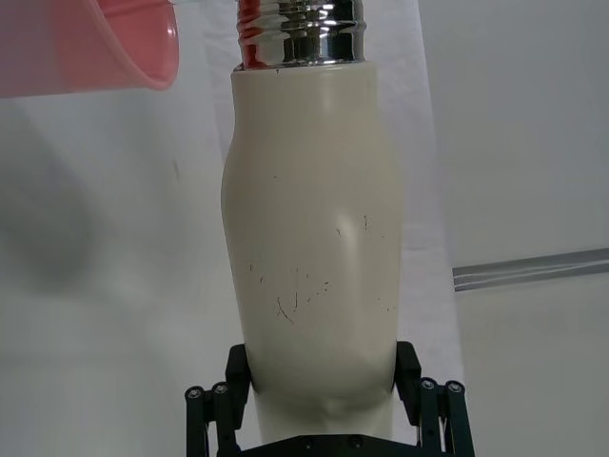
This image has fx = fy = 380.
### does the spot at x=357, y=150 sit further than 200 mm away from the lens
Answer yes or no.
No.

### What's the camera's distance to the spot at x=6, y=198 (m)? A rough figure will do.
Approximately 0.16 m.

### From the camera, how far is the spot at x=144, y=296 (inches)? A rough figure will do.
Approximately 10 in.

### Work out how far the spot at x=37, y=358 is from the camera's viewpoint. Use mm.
Approximately 165 mm.

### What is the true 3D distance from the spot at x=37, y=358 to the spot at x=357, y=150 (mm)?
Approximately 165 mm.

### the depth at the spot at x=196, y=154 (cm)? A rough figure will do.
Approximately 41 cm.

